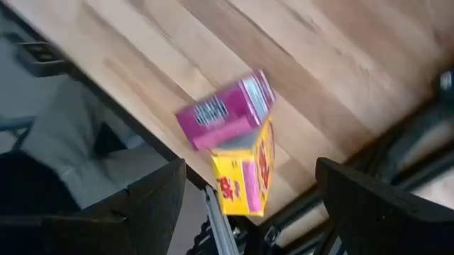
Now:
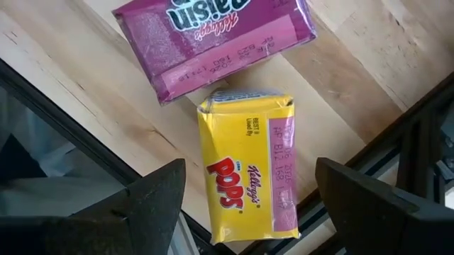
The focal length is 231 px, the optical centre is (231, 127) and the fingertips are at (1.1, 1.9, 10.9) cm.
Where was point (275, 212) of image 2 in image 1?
[248, 203]
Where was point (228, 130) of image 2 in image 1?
[224, 164]
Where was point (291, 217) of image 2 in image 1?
[256, 205]
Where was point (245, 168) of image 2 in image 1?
[232, 181]
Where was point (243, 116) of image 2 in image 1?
[230, 158]
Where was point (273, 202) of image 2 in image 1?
[247, 198]
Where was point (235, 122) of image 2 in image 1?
[227, 161]
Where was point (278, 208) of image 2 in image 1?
[249, 201]
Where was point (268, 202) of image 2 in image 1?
[244, 198]
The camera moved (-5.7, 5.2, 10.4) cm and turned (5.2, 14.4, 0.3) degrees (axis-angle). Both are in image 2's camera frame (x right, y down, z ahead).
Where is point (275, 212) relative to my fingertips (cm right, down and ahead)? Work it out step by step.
Match in image 1: (248, 203)
Lens distortion: small
Corrected for the turn = (248, 203) rotated by (-5.2, -14.4, -0.3) degrees = (189, 228)
Parallax in x = 189 - 275 = -86 px
Pixels from centre = 189 - 231 = -42 px
Depth = (focal length * move right - pixels from centre * move ahead) / parallax = (231 * (-5.7) - (-42) * 10.4) / (-86) = (-1316.7 - (-436.8)) / (-86) = -879.9 / (-86) = 10.2 cm
Right of the camera = (x - centre x) * depth / focal length = (275 - 231) * 10.2 / 231 = 1.9 cm
Down from the camera = (y - centre y) * depth / focal length = (212 - 127) * 10.2 / 231 = 3.8 cm
Offset = (right, down, depth) - fingertips = (1.9, 3.8, 10.2) - (1.1, 1.9, 10.9) = (0.8, 1.9, -0.7) cm
Between the fingers? maybe
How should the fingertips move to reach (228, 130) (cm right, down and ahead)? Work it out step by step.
Match in image 1: (224, 164)
Lens distortion: small
Corrected for the turn = (224, 164) rotated by (-5.2, -14.4, -0.3) degrees = (164, 188)
Parallax in x = 164 - 228 = -64 px
Pixels from centre = 164 - 231 = -67 px
Depth = (focal length * move right - pixels from centre * move ahead) / parallax = (231 * (-5.7) - (-67) * 10.4) / (-64) = (-1316.7 - (-696.8)) / (-64) = -619.9 / (-64) = 9.7 cm
Right of the camera = (x - centre x) * depth / focal length = (228 - 231) * 9.7 / 231 = -0.1 cm
Down from the camera = (y - centre y) * depth / focal length = (130 - 127) * 9.7 / 231 = 0.1 cm
Offset = (right, down, depth) - fingertips = (-0.1, 0.1, 9.7) - (1.1, 1.9, 10.9) = (-1.2, -1.8, -1.2) cm
Between the fingers? no
